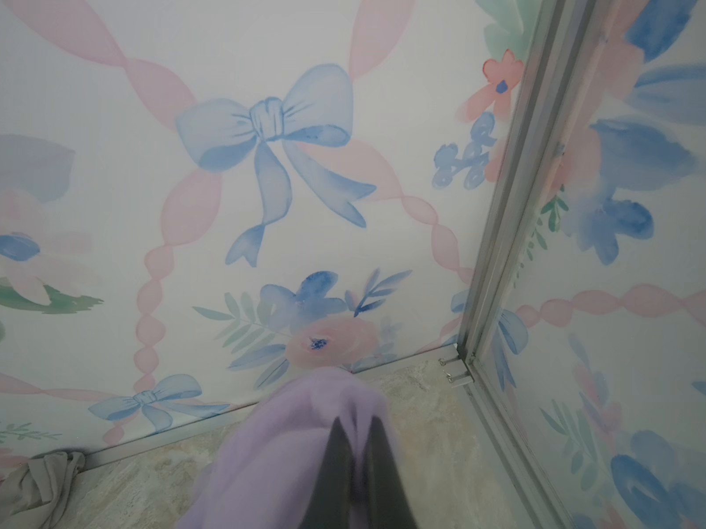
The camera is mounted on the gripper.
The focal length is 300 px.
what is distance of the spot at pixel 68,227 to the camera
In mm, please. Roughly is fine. About 263 millimetres from the camera.
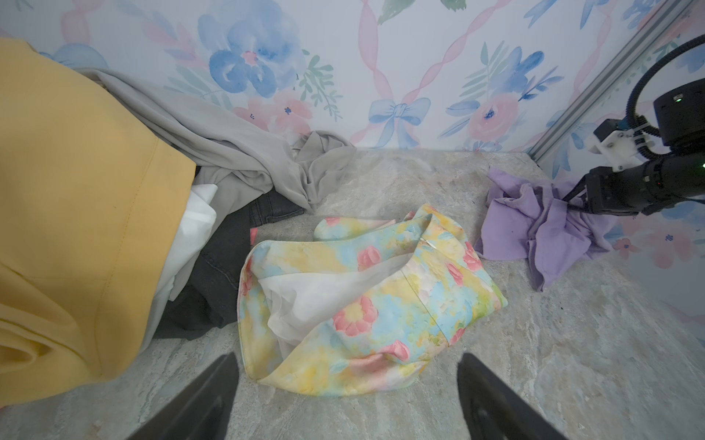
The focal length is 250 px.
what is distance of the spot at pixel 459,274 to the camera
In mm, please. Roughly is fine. About 328 millimetres from the camera.
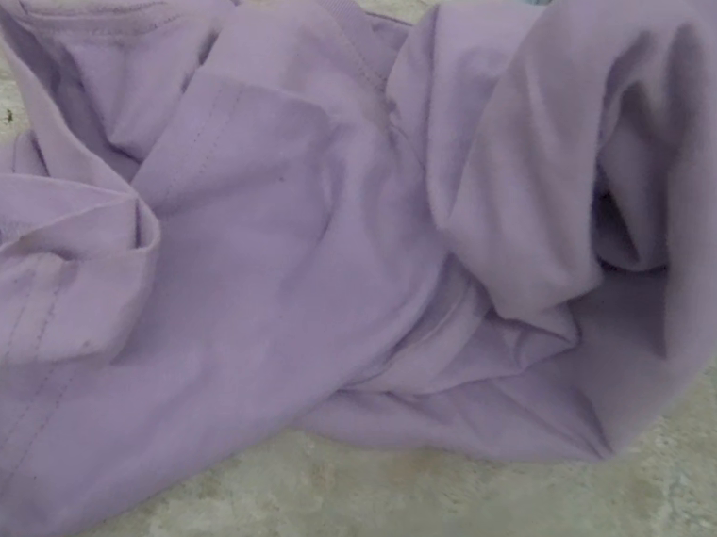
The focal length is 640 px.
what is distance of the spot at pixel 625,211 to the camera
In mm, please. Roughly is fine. About 179 millimetres from the camera.
